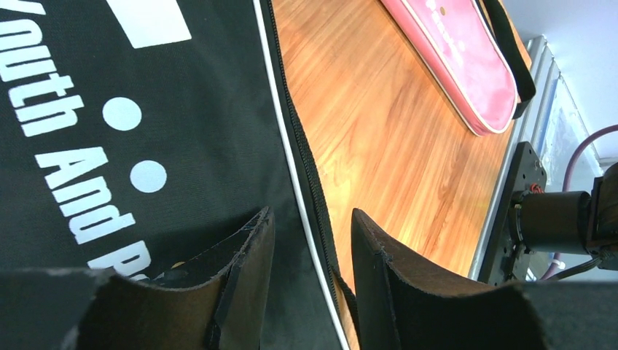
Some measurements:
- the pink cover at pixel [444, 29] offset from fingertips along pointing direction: 0.211 meters.
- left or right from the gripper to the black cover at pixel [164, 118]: Left.
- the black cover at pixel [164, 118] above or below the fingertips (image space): Above.
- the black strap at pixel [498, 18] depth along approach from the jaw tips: 0.303 meters.
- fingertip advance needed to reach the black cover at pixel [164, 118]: 0.023 meters.
